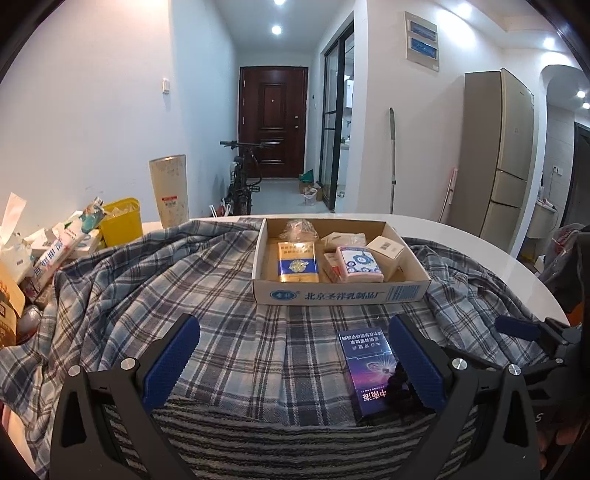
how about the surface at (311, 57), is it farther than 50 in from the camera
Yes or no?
Yes

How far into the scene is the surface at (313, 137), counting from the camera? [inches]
130.7 in

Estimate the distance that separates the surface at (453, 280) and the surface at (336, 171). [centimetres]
245.7 cm

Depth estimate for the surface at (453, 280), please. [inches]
12.0 in

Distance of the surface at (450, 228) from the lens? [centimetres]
56.2 cm

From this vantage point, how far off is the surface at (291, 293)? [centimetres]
26.8 cm

